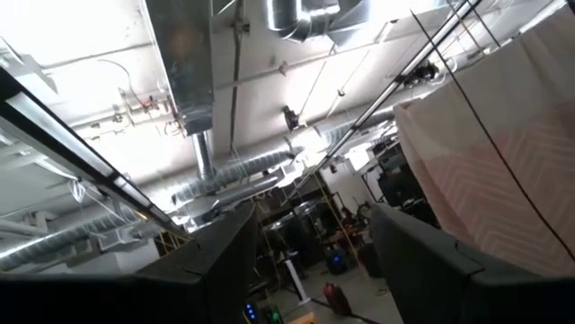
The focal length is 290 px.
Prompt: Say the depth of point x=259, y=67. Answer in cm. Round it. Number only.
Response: 325

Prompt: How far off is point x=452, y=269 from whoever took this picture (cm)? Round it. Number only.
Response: 6

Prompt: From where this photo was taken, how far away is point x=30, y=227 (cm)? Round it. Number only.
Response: 369

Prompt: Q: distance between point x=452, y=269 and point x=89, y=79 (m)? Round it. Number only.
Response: 2.88

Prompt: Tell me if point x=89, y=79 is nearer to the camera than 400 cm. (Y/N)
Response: Y

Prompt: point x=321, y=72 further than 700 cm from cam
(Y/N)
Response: N

